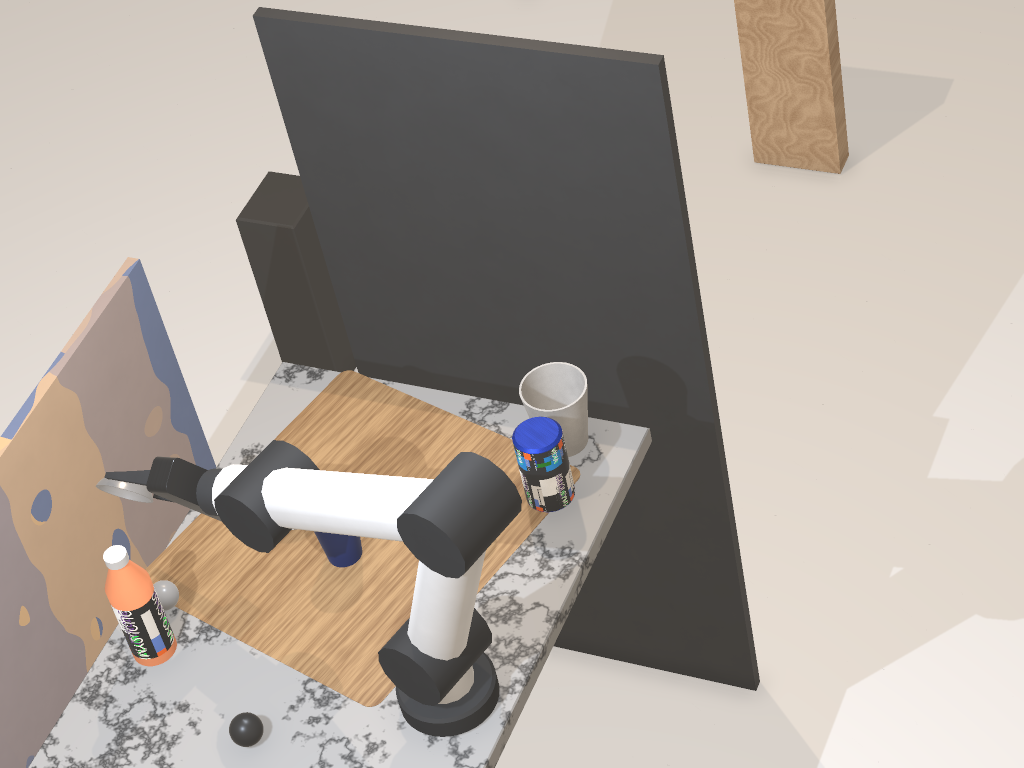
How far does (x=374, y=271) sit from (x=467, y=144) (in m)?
0.345

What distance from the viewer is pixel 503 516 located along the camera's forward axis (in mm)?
2704

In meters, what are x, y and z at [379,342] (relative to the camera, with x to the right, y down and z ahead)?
(-0.201, -0.063, 3.727)

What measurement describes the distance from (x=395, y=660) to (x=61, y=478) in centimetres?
70.4

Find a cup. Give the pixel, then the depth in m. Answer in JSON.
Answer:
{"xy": [559, 400], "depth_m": 3.331}

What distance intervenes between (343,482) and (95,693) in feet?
1.728

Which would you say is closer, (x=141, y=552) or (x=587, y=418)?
(x=587, y=418)

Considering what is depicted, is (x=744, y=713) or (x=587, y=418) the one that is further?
(x=744, y=713)

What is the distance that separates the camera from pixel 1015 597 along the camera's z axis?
404.7 centimetres

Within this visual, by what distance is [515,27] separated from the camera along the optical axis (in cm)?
537.5

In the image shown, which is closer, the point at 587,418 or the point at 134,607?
the point at 134,607

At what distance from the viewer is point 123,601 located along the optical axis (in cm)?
308.4

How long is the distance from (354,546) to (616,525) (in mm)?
710

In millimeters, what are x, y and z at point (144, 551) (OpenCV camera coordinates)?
(-548, 250, 3664)

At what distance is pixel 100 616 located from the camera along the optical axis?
140.89 inches

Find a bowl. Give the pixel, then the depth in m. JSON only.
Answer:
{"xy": [126, 490], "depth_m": 3.277}

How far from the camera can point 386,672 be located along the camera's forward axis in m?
2.995

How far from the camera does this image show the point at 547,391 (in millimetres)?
3319

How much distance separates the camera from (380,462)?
132.47 inches
